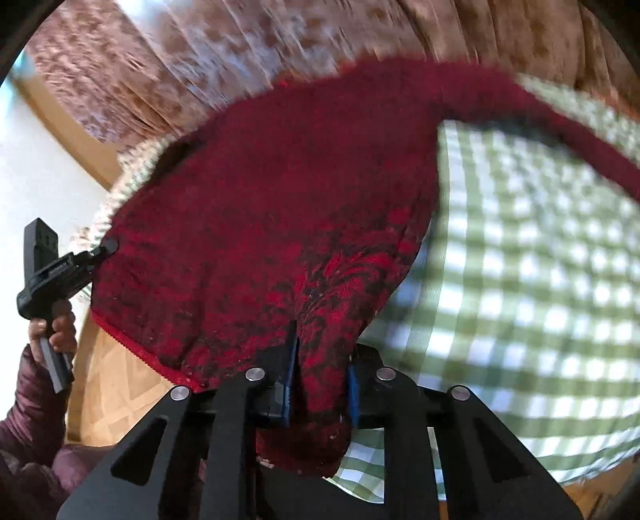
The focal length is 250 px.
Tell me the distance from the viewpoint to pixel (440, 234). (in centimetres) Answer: 15.3
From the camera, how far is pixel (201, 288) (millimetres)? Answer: 192
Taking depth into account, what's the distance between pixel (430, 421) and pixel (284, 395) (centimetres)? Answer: 4.9
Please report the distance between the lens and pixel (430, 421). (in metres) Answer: 0.064
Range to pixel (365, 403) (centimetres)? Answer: 6.7
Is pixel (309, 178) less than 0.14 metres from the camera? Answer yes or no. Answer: no
